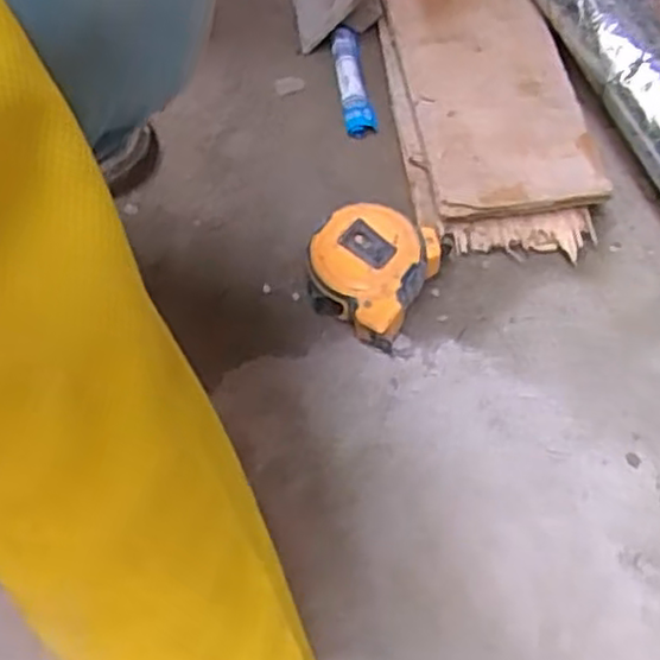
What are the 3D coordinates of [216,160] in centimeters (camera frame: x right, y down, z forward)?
(-8.1, -12.2, 58.9)

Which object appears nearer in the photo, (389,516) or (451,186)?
(389,516)

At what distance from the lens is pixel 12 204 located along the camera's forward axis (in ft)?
0.53

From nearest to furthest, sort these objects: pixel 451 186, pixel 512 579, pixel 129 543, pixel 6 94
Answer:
pixel 6 94
pixel 129 543
pixel 512 579
pixel 451 186

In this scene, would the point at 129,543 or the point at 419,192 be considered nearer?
the point at 129,543

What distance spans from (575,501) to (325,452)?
149 millimetres

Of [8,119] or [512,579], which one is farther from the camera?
[512,579]

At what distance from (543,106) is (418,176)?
0.10m

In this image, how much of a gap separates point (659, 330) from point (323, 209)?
0.24m

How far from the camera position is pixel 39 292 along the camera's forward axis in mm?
169

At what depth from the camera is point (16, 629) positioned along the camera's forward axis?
45.2cm

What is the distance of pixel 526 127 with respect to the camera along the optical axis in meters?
0.57

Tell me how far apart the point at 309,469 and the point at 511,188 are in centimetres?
22.7

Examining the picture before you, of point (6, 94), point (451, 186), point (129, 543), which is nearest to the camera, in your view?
point (6, 94)

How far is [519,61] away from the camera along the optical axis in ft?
1.94

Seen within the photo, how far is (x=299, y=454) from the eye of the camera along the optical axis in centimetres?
49.9

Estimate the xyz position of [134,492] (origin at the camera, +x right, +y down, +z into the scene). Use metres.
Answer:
(-0.044, 0.036, 0.192)

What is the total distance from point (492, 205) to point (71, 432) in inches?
16.07

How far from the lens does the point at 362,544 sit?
47.8 centimetres

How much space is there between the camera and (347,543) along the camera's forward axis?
1.566ft

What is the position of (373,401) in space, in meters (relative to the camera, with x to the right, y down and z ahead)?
(0.027, 0.044, 0.512)

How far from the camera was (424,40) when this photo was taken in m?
0.61
